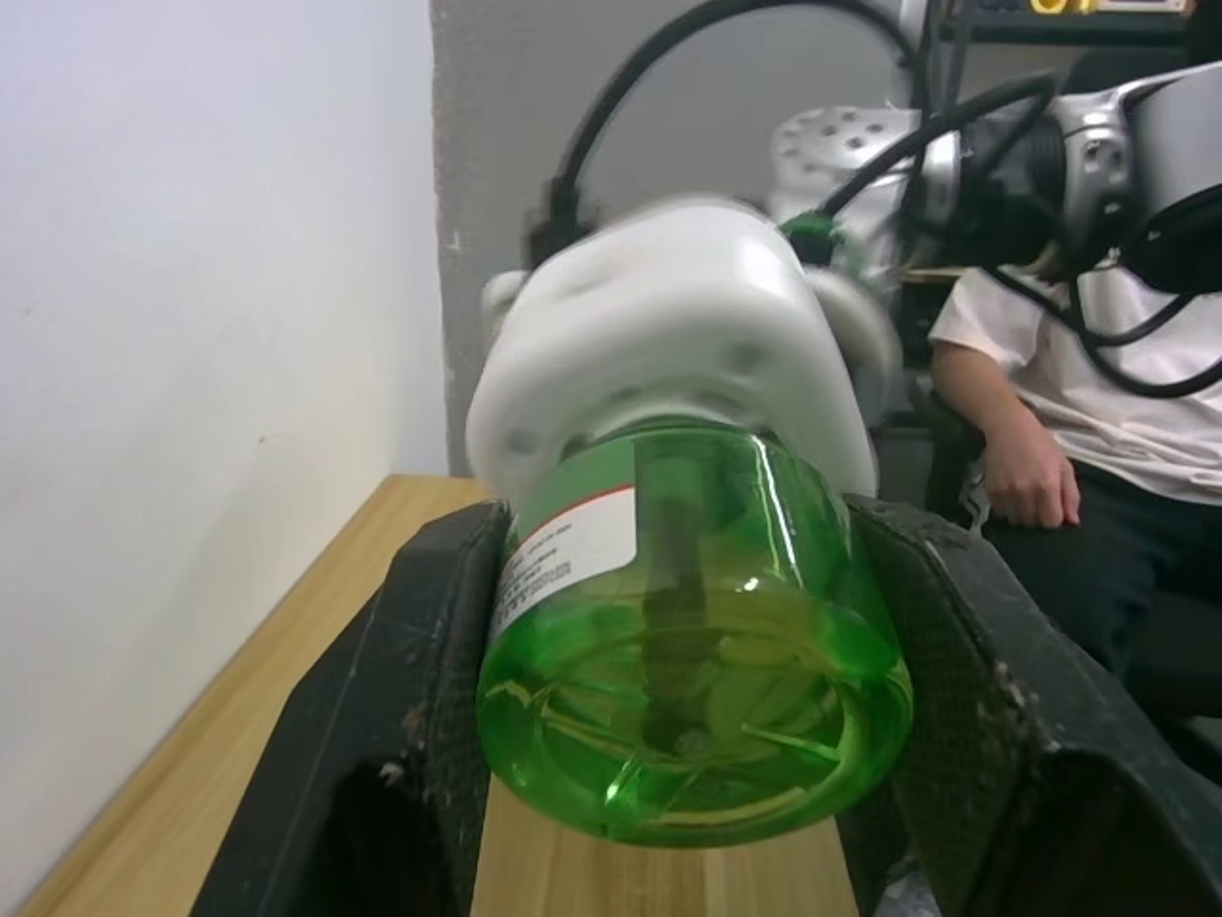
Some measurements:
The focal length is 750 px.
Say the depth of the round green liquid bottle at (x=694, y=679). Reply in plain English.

Relative to the camera, the round green liquid bottle at (x=694, y=679) sits at a depth of 71 mm.

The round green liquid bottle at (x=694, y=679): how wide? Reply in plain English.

Side to side, the width of the round green liquid bottle at (x=694, y=679) is about 39 mm.

